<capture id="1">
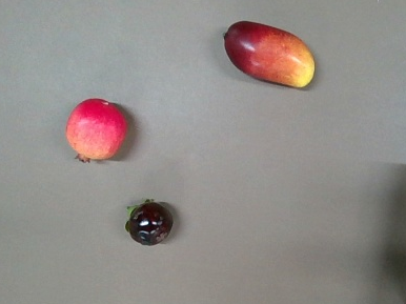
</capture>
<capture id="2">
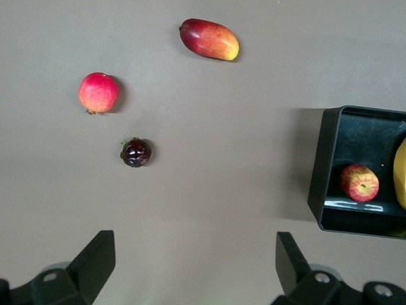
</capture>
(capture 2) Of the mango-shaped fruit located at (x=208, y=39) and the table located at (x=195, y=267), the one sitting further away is the table.
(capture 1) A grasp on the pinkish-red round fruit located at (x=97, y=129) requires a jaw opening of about 76 millimetres.
